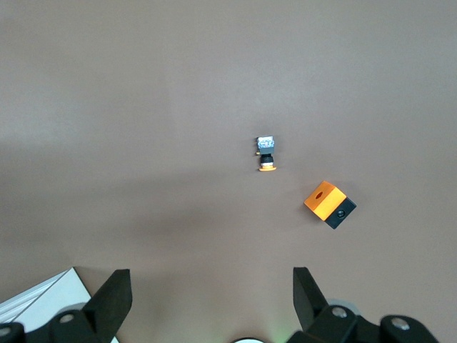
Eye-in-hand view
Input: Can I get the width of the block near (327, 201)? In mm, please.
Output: Close to 92 mm.
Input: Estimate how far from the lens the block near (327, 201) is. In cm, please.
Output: 58.6 cm, roughly.
